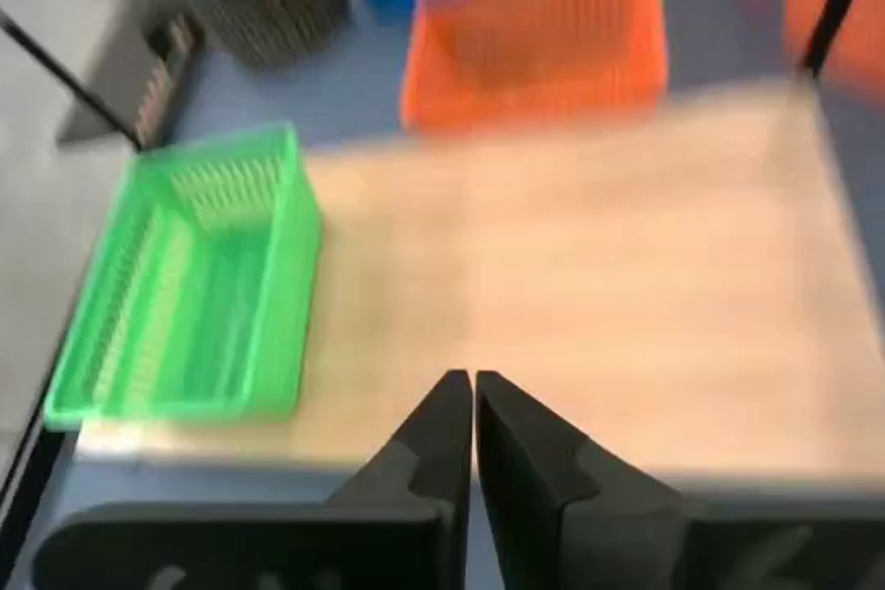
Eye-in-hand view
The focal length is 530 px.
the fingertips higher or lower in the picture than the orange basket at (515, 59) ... lower
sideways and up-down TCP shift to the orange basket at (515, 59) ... 0.054 meters to the right, then 0.088 meters up
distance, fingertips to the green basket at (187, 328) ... 0.272 meters
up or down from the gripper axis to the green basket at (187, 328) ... down
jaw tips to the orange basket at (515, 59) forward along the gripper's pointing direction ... 0.321 meters
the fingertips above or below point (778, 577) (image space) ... above
